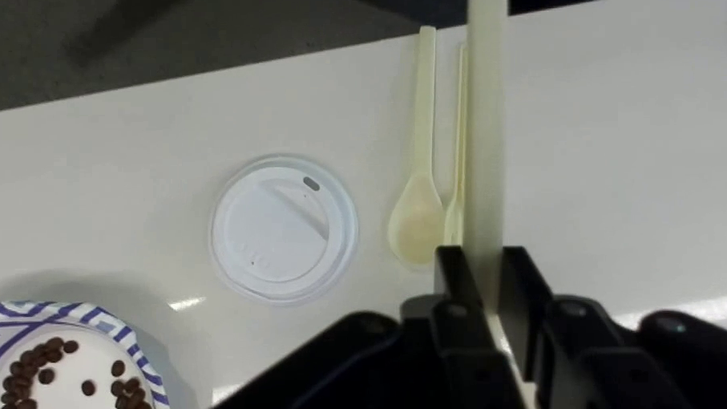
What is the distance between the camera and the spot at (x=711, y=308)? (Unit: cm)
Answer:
Somewhere near 35.4 centimetres.
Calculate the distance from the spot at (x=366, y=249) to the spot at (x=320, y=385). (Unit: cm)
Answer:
Just about 26.3 centimetres.
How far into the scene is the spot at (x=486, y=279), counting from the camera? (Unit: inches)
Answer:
It's about 6.4 inches away.
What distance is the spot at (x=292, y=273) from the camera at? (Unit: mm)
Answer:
Its depth is about 348 millimetres.
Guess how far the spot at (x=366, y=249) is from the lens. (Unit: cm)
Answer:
Close to 36.4 centimetres.
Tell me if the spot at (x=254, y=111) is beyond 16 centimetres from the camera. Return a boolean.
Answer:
true
